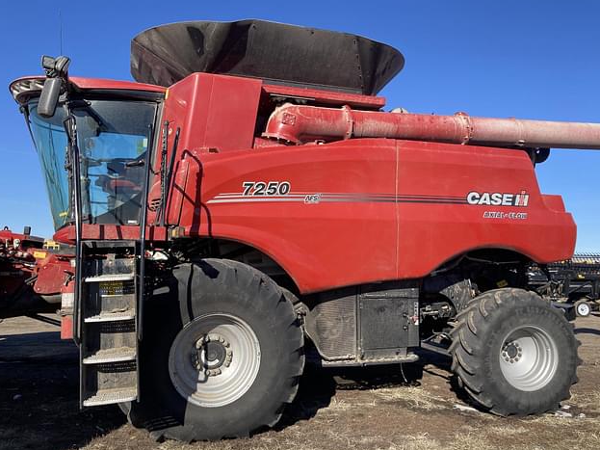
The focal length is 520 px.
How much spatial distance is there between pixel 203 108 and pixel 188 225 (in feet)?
3.53

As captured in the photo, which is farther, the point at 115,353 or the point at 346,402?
the point at 346,402

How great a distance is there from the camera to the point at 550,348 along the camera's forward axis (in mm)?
5103

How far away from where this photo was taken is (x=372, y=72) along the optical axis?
567 centimetres

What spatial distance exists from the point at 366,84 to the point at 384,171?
141 cm

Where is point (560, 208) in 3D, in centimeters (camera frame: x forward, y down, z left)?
(559, -17, -279)

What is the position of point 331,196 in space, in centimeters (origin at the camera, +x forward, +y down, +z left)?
(462, -26, -28)

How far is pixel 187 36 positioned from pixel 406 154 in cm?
233

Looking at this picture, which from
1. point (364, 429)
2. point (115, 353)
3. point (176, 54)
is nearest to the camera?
point (115, 353)

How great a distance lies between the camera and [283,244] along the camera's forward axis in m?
4.43

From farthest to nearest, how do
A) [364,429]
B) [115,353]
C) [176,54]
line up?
[176,54], [364,429], [115,353]

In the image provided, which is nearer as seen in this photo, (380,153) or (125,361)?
(125,361)

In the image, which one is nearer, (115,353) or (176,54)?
(115,353)

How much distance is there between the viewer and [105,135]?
4.47 m

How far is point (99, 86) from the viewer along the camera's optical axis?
439 cm

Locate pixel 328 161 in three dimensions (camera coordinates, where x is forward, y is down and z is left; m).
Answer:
(4.63, -0.56, -0.26)

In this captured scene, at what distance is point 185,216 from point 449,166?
2554 millimetres

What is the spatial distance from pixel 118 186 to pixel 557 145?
190 inches

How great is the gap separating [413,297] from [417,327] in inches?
11.3

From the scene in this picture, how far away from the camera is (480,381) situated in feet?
15.6

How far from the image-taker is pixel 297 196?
14.8 feet

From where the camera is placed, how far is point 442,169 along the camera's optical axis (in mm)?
5011

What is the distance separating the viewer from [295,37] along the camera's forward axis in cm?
510
